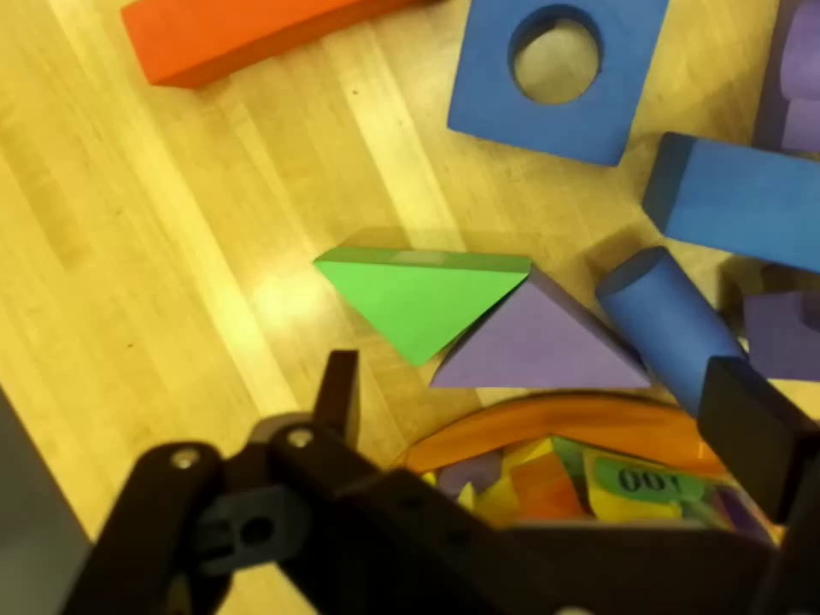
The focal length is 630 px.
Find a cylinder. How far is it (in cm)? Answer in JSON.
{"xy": [661, 317], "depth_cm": 26.0}
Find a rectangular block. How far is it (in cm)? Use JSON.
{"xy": [789, 209], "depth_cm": 22.5}
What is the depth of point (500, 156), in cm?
30.3
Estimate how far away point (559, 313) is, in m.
0.281
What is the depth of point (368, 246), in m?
0.331
